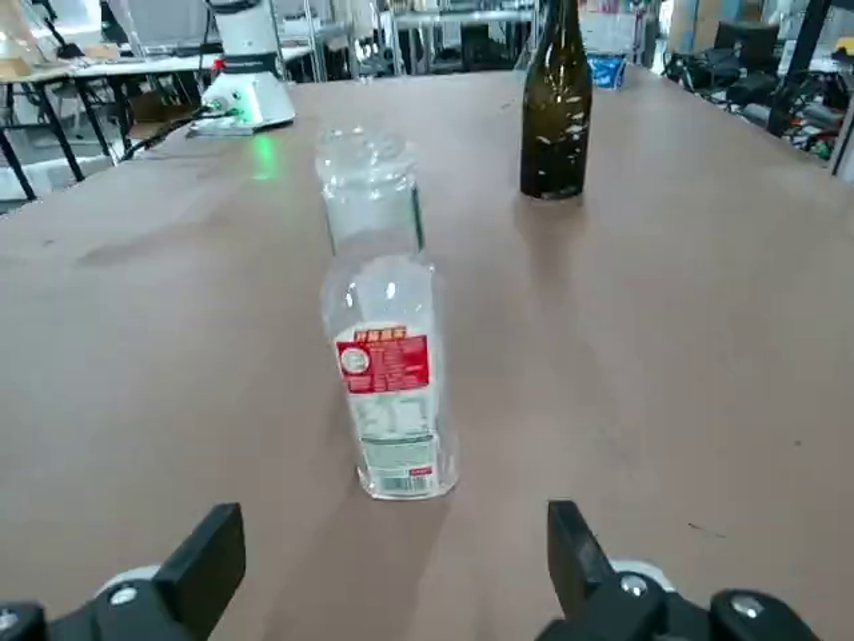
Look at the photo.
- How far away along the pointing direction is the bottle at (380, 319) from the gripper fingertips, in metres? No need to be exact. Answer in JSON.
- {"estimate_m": 0.07}
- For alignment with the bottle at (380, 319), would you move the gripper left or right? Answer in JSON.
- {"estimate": "left"}
